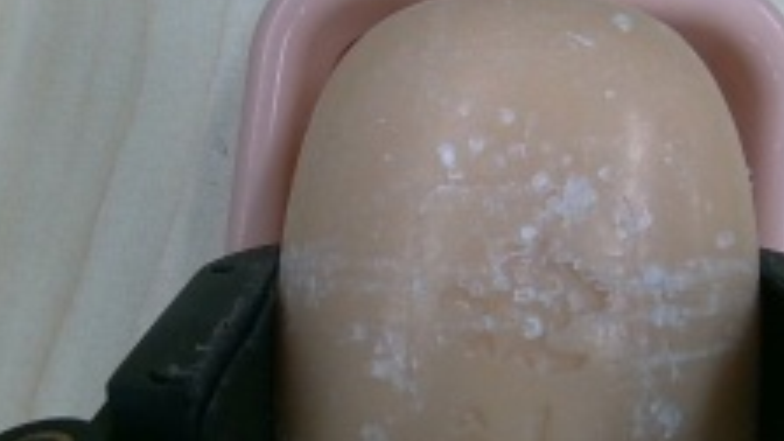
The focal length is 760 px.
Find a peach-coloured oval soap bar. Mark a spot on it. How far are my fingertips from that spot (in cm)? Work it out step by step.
Where the fingertips would meet: pixel (506, 302), depth ≈ 11.4 cm
Peach-coloured oval soap bar: pixel (519, 260), depth ≈ 7.4 cm
Ahead = object depth − fingertip depth = 7.4 − 11.4 = -4.0 cm
Right of the fingertips ≈ -0.2 cm
Down from the fingertips ≈ -0.7 cm
Total distance = √(ahead² + right² + down²) = √((-4.0)² + (-0.2)² + (-0.7)²) = 4.1 cm
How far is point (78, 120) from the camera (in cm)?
15.0
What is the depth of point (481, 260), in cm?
7.4
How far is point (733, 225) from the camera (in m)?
0.081
